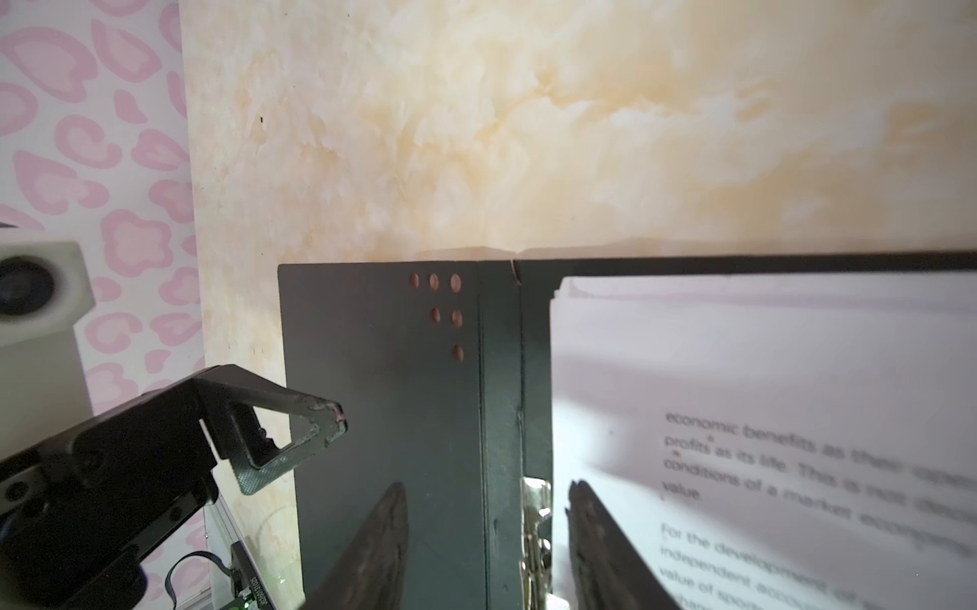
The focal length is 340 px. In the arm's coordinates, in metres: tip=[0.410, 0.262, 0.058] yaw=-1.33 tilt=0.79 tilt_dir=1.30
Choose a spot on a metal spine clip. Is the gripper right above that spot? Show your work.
Metal spine clip: pixel (537, 507)
Spot straight below the gripper: (556, 442)
Gap right in the picture ≈ -0.008 m
Gap up in the picture ≈ -0.028 m
Picture right, in the arm's axes = (cos(yaw), sin(yaw)) = (cos(-1.33), sin(-1.33)) = (0.238, -0.971)
Picture up, in the arm's axes = (-sin(yaw), cos(yaw)) = (0.971, 0.238)
Move = gap right * picture right + gap up * picture up = -0.008 * (0.238, -0.971) + (-0.028) * (0.971, 0.238) = (-0.029, 0.001) m
Goal = tip + move = (0.410, 0.262) + (-0.029, 0.001) = (0.381, 0.263) m
Length of the move = sqrt((-0.029)^2 + 0.001^2) = 0.029 m
Lined up (within 0.02 m)? 0.029 >= 0.02, so no
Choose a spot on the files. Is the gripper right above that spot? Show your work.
Files: pixel (741, 370)
Spot straight below the gripper: (556, 442)
Gap right in the picture ≈ 0.052 m
Gap up in the picture ≈ 0.035 m
Picture right, in the arm's axes = (cos(yaw), sin(yaw)) = (cos(-1.33), sin(-1.33)) = (0.238, -0.971)
Picture up, in the arm's axes = (-sin(yaw), cos(yaw)) = (0.971, 0.238)
Move = gap right * picture right + gap up * picture up = 0.052 * (0.238, -0.971) + 0.035 * (0.971, 0.238) = (0.046, -0.042) m
Goal = tip + move = (0.410, 0.262) + (0.046, -0.042) = (0.456, 0.220) m
Length of the move = sqrt(0.046^2 + (-0.042)^2) = 0.062 m
Lined up (within 0.02 m)? 0.062 >= 0.02, so no
